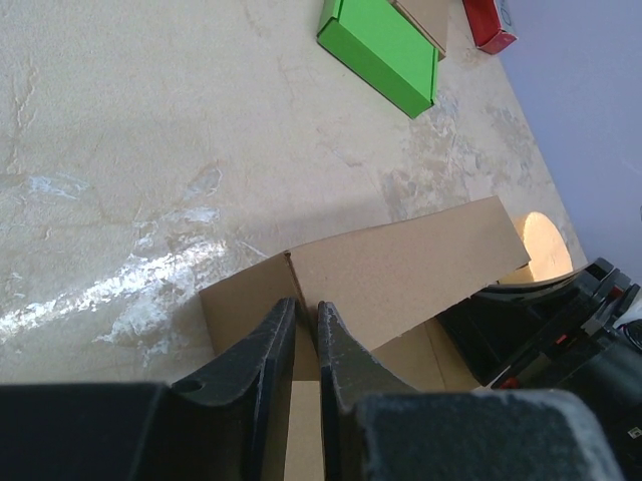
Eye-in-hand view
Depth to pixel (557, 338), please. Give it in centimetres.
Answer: Looks like 23.2 centimetres.
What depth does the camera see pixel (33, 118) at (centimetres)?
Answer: The depth is 18.6 centimetres.
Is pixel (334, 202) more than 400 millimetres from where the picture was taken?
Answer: No.
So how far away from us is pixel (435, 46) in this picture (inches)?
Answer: 16.1 inches or so.
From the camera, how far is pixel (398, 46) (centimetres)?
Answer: Depth: 36.4 centimetres.
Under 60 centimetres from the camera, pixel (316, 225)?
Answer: Yes.
